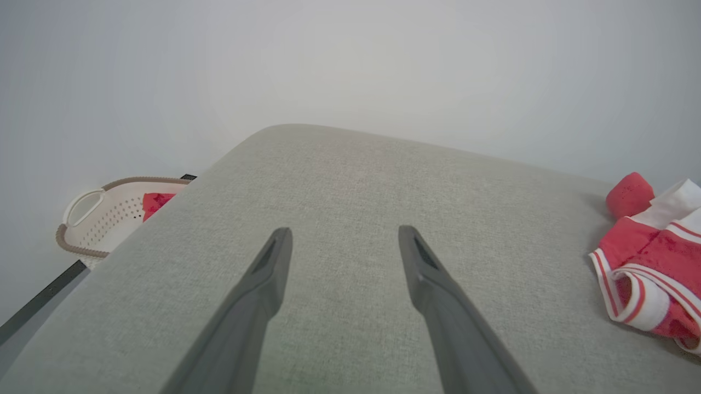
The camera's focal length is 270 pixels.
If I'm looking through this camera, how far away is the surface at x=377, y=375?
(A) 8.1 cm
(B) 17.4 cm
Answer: (B)
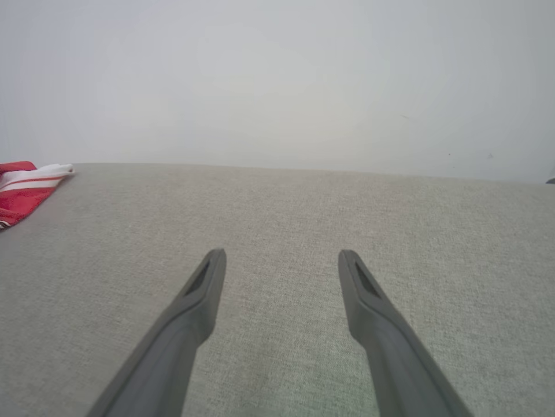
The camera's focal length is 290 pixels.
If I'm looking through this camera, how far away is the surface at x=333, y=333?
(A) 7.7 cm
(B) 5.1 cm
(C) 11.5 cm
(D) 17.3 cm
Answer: (D)
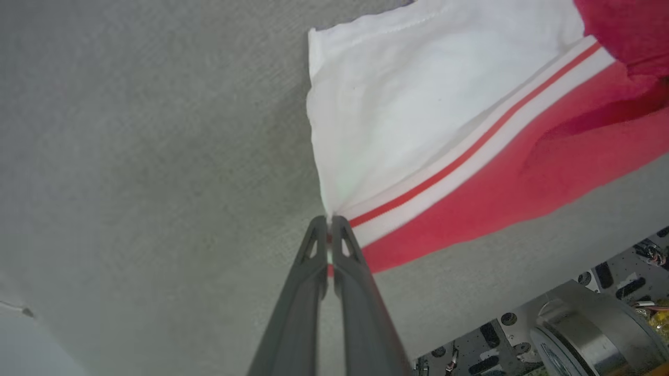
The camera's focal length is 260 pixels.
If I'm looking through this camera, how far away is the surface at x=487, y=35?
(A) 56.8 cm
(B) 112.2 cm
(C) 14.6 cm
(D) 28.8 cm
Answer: (C)
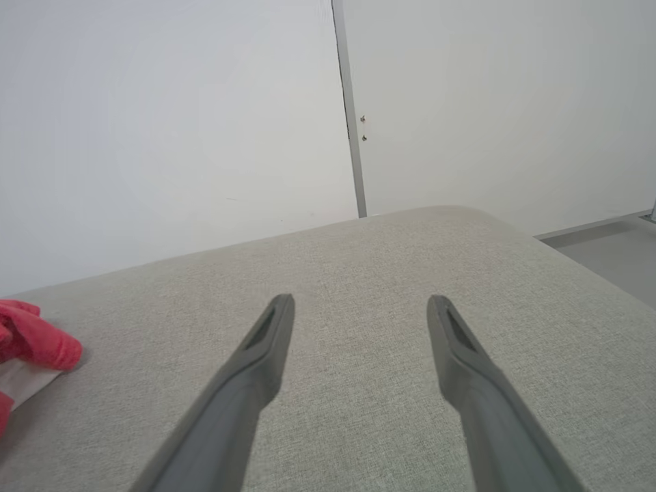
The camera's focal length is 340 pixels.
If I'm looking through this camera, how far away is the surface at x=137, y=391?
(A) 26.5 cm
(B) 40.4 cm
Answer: (A)
